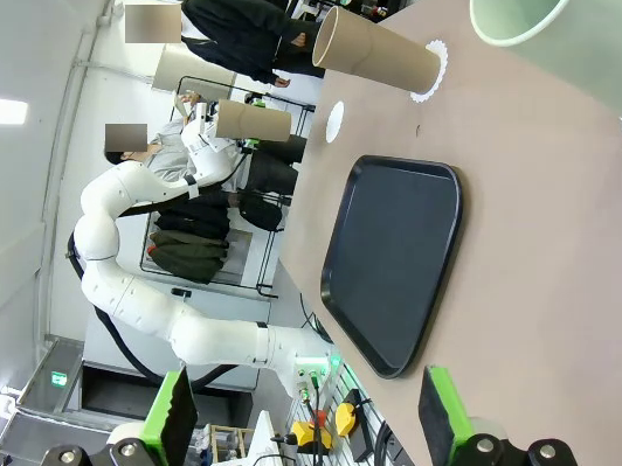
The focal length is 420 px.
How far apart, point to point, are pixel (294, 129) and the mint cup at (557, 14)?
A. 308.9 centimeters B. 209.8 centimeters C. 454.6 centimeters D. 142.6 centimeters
C
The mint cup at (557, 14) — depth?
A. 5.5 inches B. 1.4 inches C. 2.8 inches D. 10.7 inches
A
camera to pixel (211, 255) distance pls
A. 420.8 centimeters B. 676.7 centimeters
A
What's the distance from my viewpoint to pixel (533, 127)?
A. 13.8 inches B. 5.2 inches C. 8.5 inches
A
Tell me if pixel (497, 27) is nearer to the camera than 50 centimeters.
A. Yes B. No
A
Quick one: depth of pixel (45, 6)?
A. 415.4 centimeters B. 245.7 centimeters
B
